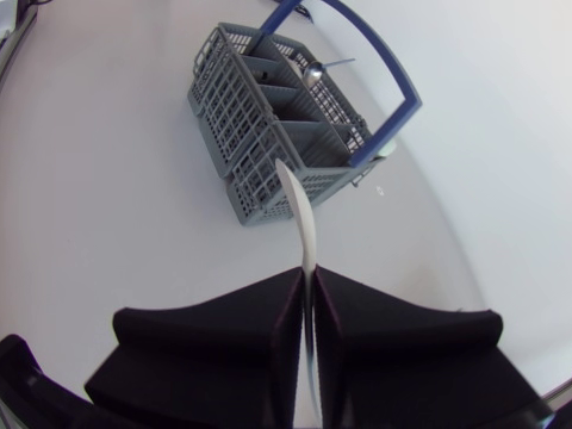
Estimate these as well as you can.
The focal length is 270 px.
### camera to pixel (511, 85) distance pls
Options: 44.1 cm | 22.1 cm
44.1 cm

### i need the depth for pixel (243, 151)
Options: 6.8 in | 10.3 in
10.3 in

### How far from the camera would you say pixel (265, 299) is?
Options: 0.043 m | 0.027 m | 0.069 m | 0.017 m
0.069 m

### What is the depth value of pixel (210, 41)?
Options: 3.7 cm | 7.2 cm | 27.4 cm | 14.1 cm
27.4 cm

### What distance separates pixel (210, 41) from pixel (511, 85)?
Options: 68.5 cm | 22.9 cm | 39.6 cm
68.5 cm

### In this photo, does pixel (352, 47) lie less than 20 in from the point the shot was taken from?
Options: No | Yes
No

